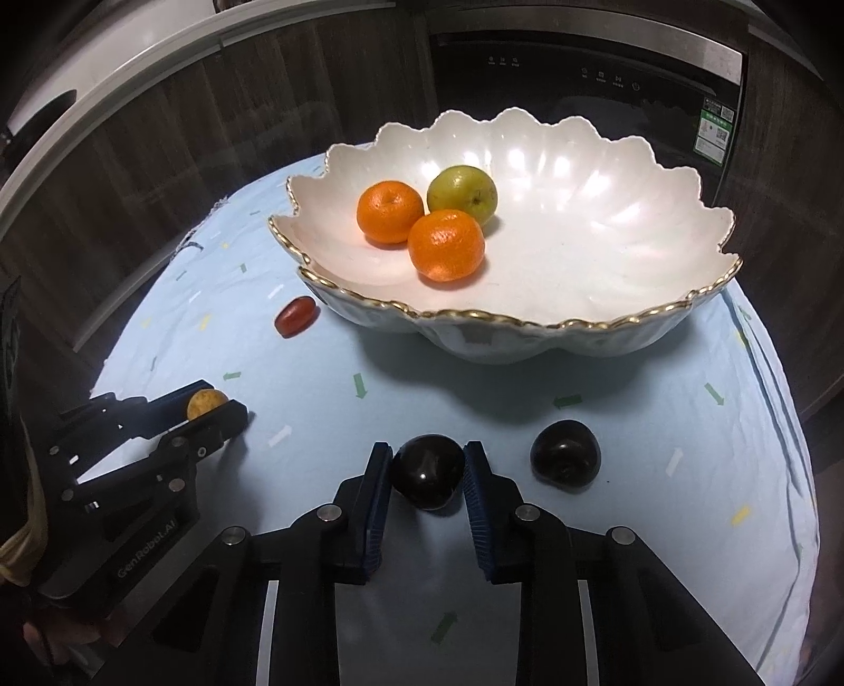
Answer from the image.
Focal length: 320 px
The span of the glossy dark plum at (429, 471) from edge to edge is 0.025m.
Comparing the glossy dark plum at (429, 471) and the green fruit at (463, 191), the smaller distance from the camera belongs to the glossy dark plum.
